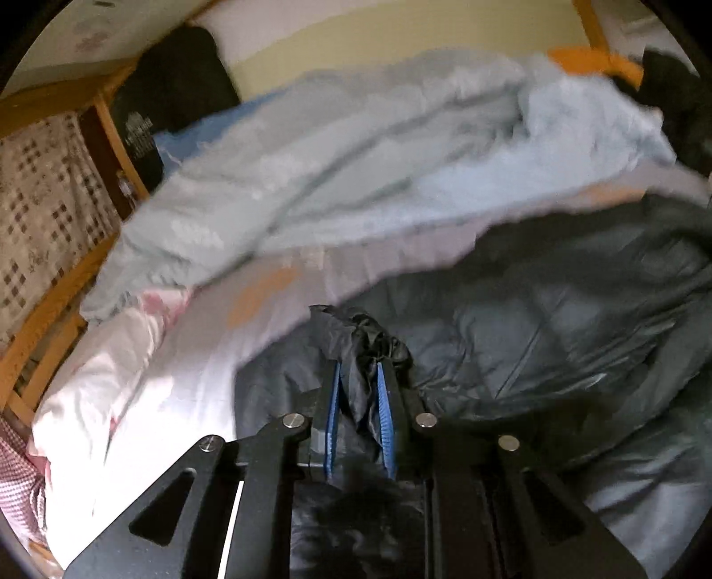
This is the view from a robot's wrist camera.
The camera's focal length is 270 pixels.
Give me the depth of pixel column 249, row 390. 17.8 centimetres
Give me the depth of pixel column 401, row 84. 41.9 centimetres
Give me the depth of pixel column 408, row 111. 40.6 centimetres
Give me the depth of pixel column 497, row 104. 42.8 centimetres
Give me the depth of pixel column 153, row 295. 46.7 centimetres
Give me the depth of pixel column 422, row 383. 14.5 centimetres
